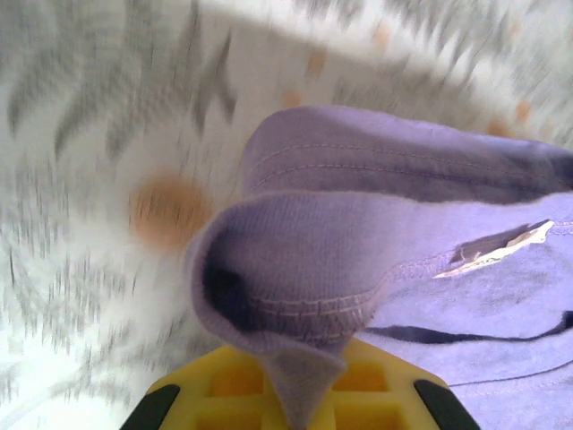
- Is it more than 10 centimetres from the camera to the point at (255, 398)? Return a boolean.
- False
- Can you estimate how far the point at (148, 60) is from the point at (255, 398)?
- 17.1 centimetres.
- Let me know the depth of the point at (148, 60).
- 17.4 centimetres.
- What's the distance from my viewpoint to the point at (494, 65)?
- 31.6 centimetres.
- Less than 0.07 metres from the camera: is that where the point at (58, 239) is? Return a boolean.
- False
